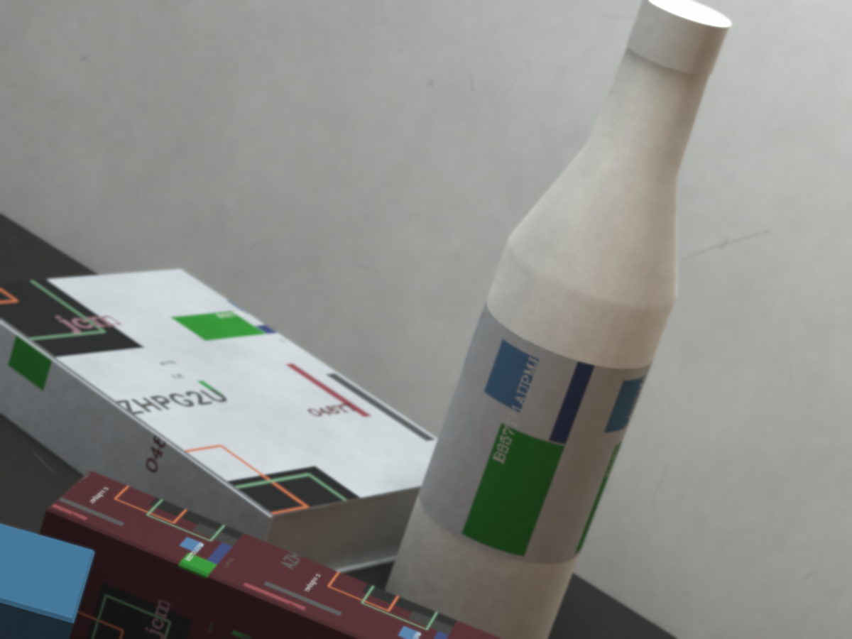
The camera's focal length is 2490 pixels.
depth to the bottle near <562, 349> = 81.6 centimeters.
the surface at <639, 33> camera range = 80.2 centimeters.
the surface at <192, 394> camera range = 90.6 centimeters.
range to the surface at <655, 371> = 115.2 centimeters.
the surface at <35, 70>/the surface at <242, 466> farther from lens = The surface at <35, 70>.
